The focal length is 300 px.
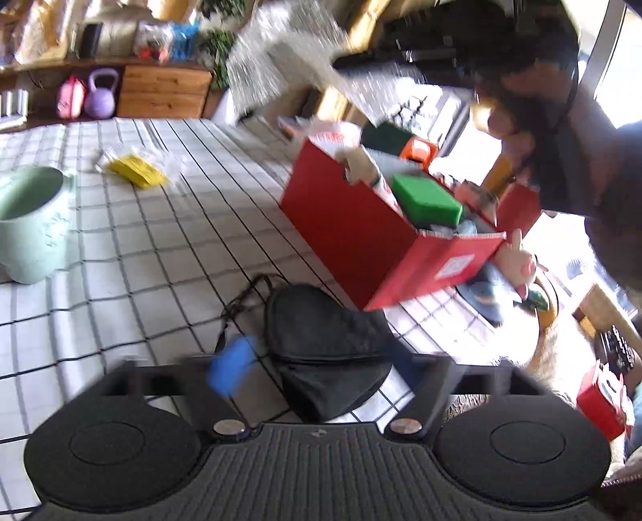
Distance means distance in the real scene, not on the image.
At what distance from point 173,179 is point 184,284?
0.195 meters

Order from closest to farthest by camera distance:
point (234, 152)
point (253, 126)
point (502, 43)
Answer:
point (502, 43) → point (234, 152) → point (253, 126)

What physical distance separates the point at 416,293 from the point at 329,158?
19.7 cm

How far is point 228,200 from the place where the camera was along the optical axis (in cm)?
38.1

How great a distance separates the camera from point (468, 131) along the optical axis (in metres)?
2.658

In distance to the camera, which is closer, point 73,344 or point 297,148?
point 73,344

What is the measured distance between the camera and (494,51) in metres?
0.120

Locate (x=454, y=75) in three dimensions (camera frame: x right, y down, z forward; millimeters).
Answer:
(94, -132, 160)

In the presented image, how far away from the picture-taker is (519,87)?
0.124m

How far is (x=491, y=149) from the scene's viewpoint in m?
2.504

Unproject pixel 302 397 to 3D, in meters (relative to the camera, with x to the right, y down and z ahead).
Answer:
(-0.010, 0.090, 0.192)

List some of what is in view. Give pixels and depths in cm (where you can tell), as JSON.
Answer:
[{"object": "pale green mug", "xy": [28, 225]}, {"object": "red box", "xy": [361, 237], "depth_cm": 30.7}, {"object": "yellow packet", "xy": [139, 172], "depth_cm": 32.1}, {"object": "black soft pouch", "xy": [329, 345], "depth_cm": 24.1}, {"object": "green sponge", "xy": [425, 198], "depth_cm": 35.9}]

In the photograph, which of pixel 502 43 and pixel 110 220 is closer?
pixel 502 43

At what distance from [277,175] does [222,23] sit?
1.597 m

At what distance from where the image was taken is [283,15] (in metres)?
0.205

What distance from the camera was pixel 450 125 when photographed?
2.611 metres

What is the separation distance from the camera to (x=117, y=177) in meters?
0.323

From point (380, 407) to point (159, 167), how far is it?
41.2 cm
